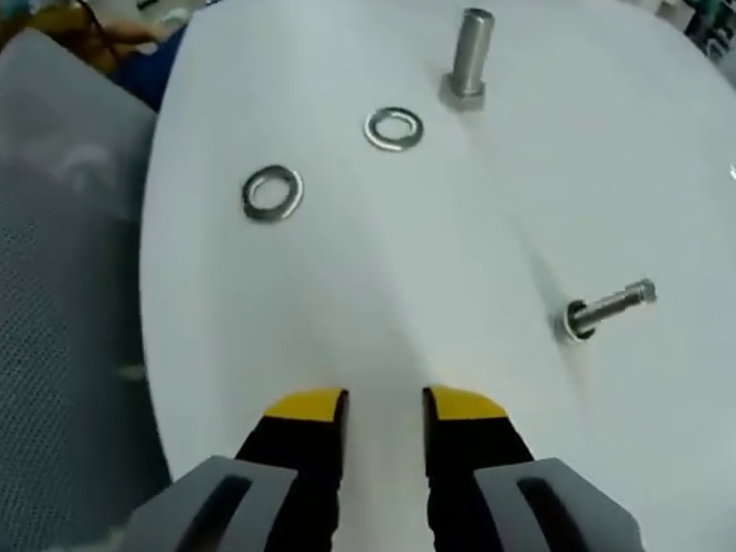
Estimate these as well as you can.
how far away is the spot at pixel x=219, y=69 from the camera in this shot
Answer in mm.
214
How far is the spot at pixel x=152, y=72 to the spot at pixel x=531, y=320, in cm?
67.6
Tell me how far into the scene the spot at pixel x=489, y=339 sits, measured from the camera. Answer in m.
0.136
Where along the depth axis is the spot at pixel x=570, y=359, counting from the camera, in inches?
5.1
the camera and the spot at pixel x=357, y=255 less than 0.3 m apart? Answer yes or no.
Yes.
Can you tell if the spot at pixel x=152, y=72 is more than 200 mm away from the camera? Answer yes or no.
Yes.
